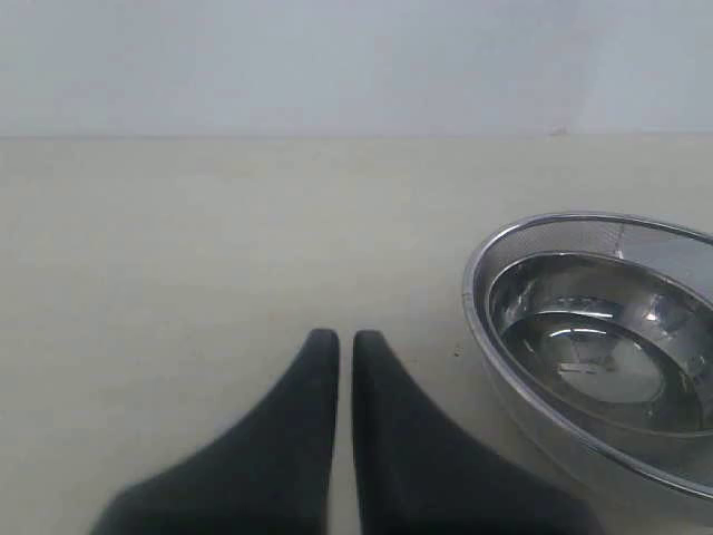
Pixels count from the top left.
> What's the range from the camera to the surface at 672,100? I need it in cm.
roughly 70.4 centimeters
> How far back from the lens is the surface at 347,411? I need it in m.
roughly 0.113 meters
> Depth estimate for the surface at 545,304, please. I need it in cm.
roughly 38.0 centimeters
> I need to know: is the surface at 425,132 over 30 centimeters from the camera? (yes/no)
yes
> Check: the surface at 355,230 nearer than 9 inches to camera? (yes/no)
no
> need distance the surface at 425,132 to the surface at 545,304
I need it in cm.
roughly 37.4 centimeters
